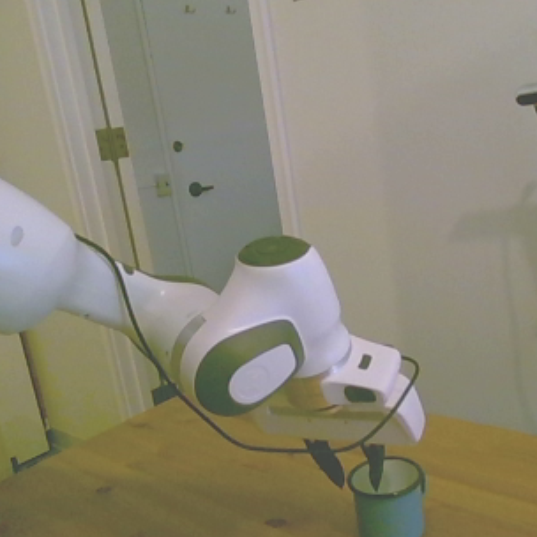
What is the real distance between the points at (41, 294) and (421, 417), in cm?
41.5
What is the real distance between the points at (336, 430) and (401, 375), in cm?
10.2
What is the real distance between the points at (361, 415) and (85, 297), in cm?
30.7
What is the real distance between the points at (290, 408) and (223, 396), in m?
0.171
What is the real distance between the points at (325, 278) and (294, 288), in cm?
4.0
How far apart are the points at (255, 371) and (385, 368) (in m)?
0.150
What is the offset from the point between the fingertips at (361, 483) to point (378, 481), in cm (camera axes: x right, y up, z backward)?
2.0, 1.0, 2.8
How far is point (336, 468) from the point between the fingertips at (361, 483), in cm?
4.0
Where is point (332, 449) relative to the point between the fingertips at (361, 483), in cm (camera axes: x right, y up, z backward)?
-3.4, 4.6, 2.4
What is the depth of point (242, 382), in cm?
62.8
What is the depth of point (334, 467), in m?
0.835
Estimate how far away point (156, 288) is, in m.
0.694
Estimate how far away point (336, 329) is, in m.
0.699
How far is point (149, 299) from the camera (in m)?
0.689
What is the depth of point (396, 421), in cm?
73.7
